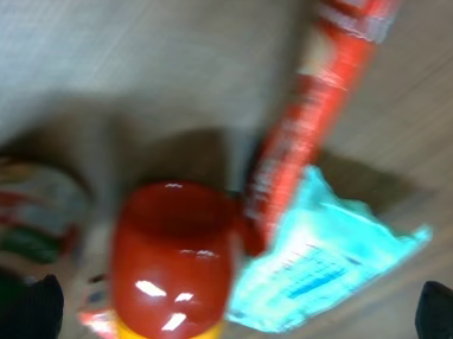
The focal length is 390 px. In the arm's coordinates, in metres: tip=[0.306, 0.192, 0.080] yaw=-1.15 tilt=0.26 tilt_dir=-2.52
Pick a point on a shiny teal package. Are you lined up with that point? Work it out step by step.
Shiny teal package: pixel (336, 249)
Where the gripper would land: (229, 103)
Gap right in the picture ≈ 0.049 m
Gap up in the picture ≈ -0.061 m
Picture right, in the arm's axes = (cos(yaw), sin(yaw)) = (cos(-1.15), sin(-1.15)) = (0.408, -0.913)
Picture up, in the arm's axes = (-sin(yaw), cos(yaw)) = (0.913, 0.408)
Move = gap right × picture right + gap up × picture up = 0.049 × (0.408, -0.913) + (-0.061) × (0.913, 0.408) = (-0.036, -0.070) m
New position = tip + move = (0.306, 0.192) + (-0.036, -0.070) = (0.270, 0.122) m
Length of the move = √((-0.036)² + (-0.070)²) = 0.079 m
Lined up (within 0.02 m)? 0.079 ≥ 0.02, so no
